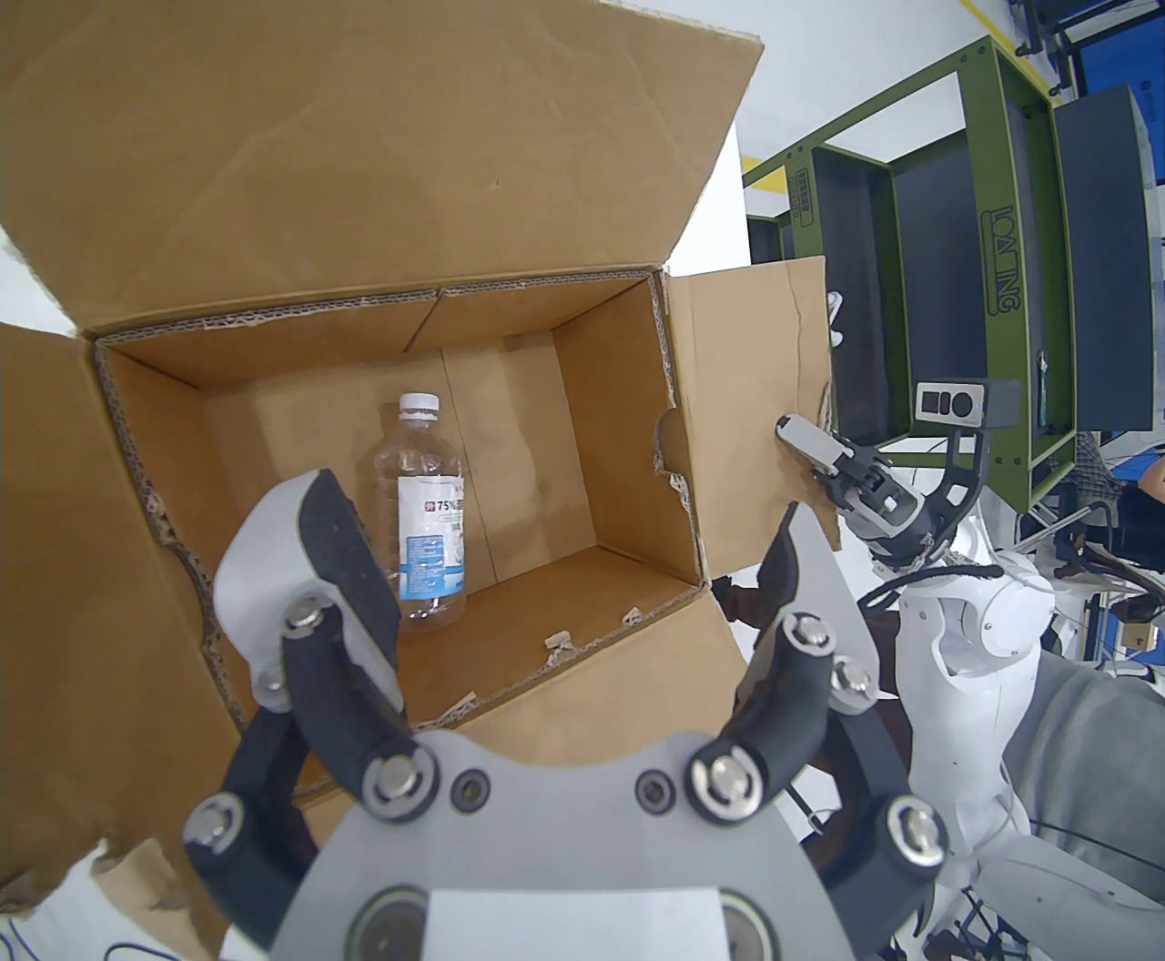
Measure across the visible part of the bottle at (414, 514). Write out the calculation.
Actual span ~ 18.6 cm
Endpoints: (412, 392), (416, 631)
Span in pixels = sqrt((416 - 412)**2 + (631 - 392)**2) = 239 px
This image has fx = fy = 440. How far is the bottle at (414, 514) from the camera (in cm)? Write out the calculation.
Distance from the camera = focal length * actual span / span in pixels = 440 * 18.6 / 239 = 34.2 cm
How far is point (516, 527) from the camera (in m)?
0.420
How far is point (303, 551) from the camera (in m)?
0.083
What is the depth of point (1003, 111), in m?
0.554
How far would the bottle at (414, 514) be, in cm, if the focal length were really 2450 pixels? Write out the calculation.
Distance from the camera = focal length * actual span / span in pixels = 2450 * 18.6 / 239 = 190.7 cm
